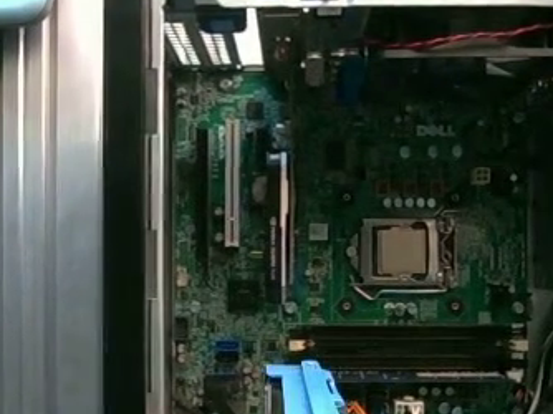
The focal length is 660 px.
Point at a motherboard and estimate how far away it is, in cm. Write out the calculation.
Pixel: (353, 226)
Endpoints: (348, 95), (352, 387)
Size in the image = √((352 - 348)² + (387 - 95)²) = 292 px
Physical size ≈ 19.8 cm
Distance = focal length · physical size / size in the image = 660 · 19.8 / 292 = 44.8 cm
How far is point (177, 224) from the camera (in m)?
0.456
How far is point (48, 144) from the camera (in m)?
0.473
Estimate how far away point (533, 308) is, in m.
0.462
